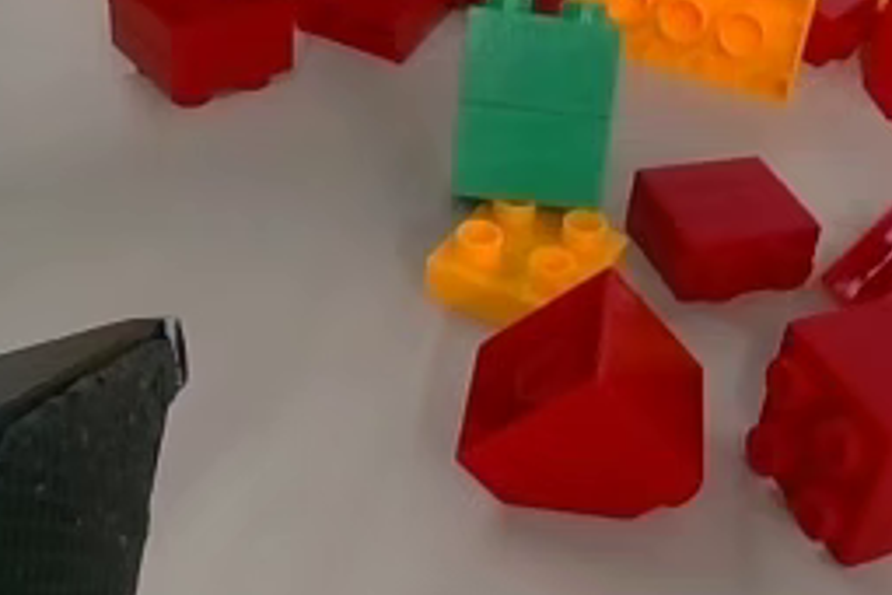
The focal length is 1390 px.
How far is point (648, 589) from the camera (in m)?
0.224
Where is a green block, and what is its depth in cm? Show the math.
Location: (554, 64)
Endpoints: (468, 47), (621, 59)
Size in the image = sqrt((621 - 468)^2 + (59 - 47)^2) = 153 px
True size ≈ 3.1 cm
Distance from the camera = focal length * true size / size in the image = 1390 * 3.1 / 153 = 28.2 cm
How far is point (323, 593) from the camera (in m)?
0.214
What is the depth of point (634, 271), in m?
0.290
